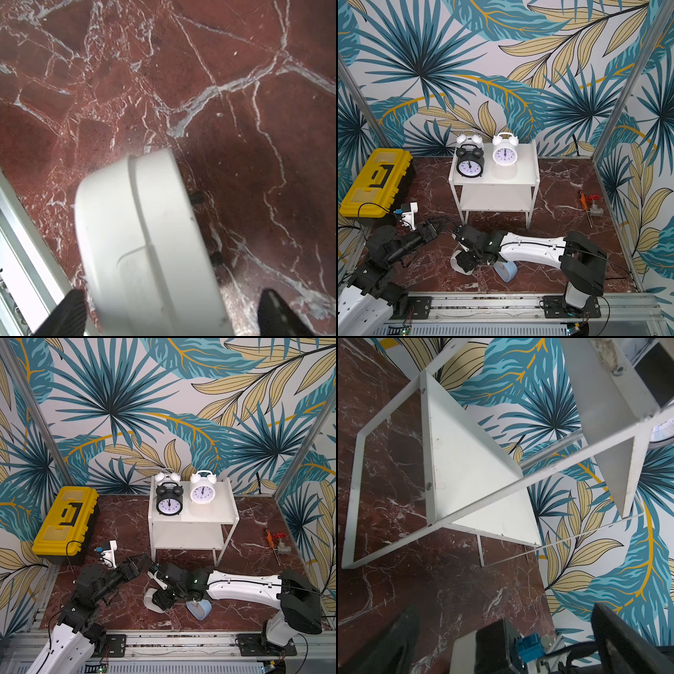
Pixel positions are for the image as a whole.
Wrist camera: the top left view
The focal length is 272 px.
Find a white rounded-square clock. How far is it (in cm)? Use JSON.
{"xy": [151, 245], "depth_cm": 8.3}
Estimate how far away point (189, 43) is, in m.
0.177
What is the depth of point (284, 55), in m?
0.160
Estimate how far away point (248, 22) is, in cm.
16.7
